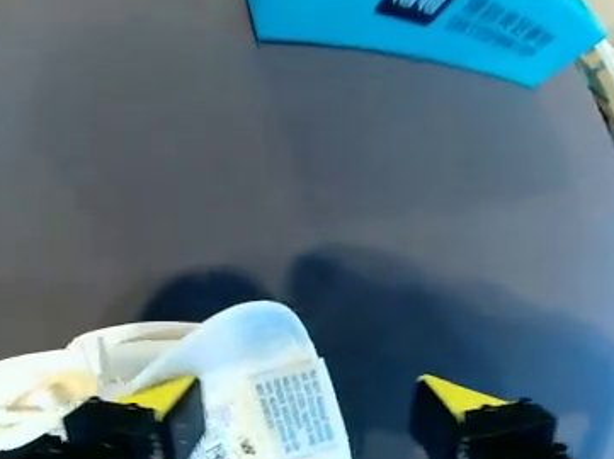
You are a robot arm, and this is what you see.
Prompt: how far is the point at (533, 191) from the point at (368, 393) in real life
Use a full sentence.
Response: Going straight from the point at (368, 393) to the point at (533, 191) covers 265mm.

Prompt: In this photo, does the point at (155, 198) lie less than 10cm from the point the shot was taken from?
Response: no

